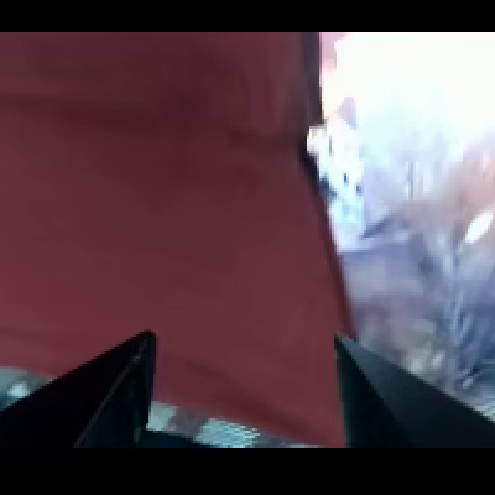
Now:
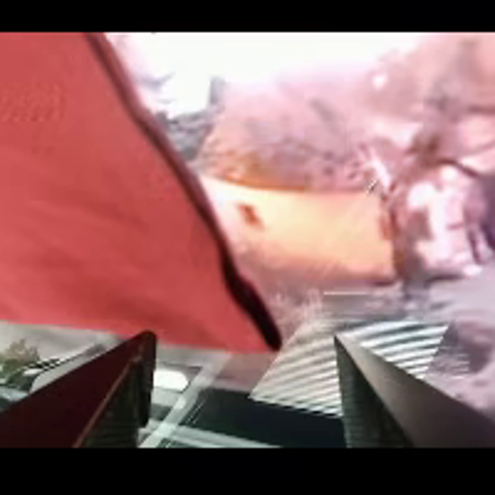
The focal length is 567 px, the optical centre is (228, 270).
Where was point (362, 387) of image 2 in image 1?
on the gripper
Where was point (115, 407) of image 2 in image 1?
on the gripper
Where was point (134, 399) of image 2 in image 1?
on the gripper
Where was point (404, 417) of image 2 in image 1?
on the gripper
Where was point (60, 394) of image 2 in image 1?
on the gripper
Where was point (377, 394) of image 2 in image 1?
on the gripper
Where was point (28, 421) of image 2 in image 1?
on the gripper
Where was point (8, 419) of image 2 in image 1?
on the gripper
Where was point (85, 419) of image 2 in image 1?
on the gripper
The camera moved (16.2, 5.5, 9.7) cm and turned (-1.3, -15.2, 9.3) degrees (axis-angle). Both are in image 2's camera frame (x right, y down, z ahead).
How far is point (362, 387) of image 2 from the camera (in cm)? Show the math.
Match in image 1: it moves with the camera, so can't triangulate
Depth by eye ≈ 13.9 cm
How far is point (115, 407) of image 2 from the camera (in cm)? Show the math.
Match in image 1: it moves with the camera, so can't triangulate
Depth by eye ≈ 13.1 cm
